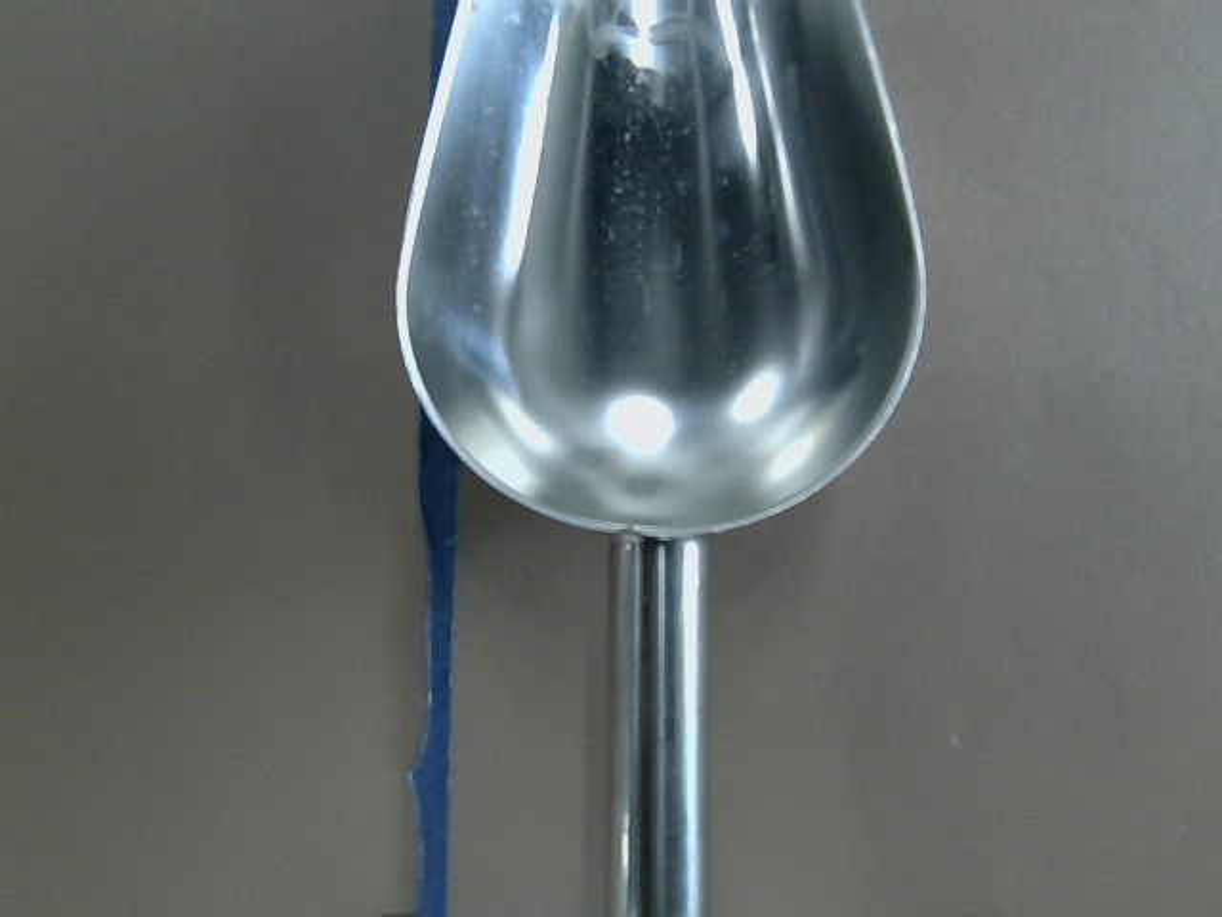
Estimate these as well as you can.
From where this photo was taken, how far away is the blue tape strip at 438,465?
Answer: ~21.0 centimetres
